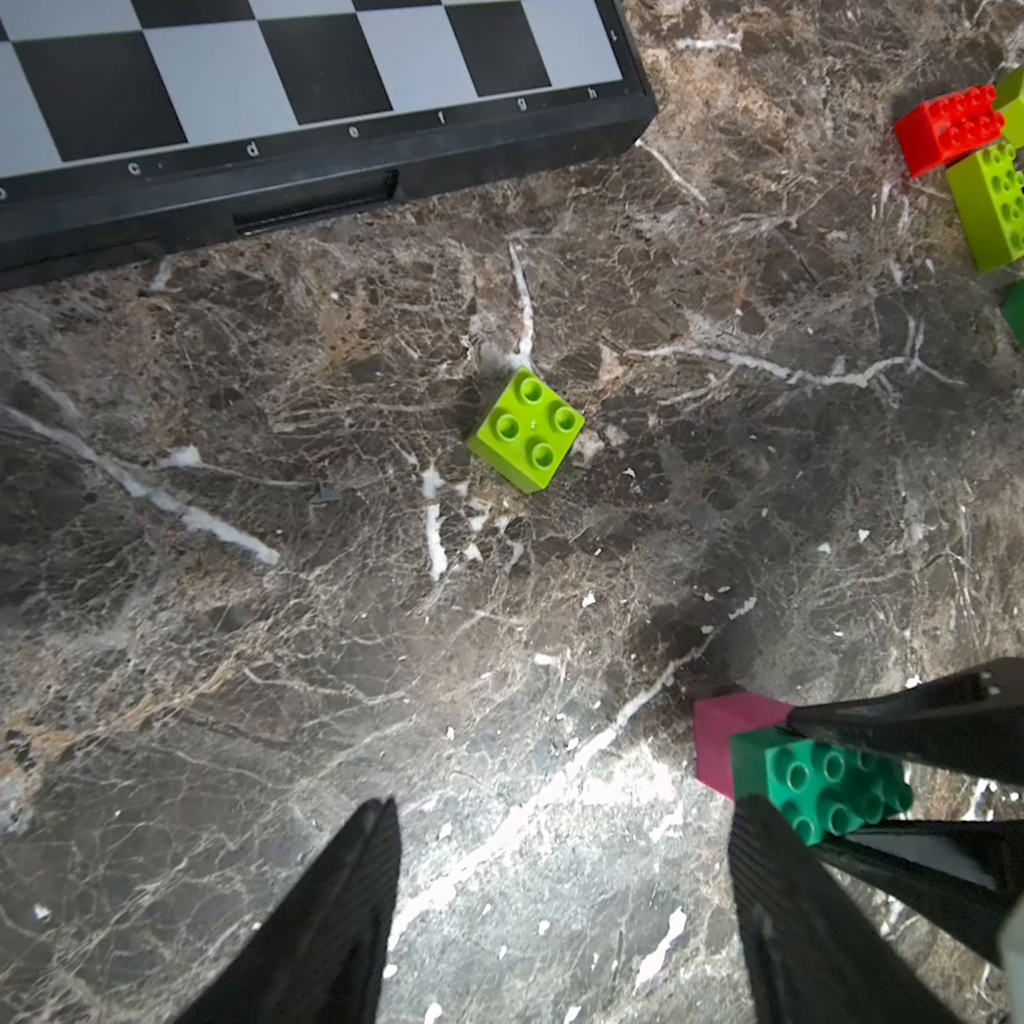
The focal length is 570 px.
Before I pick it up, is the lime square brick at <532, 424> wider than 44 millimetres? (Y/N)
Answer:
N.
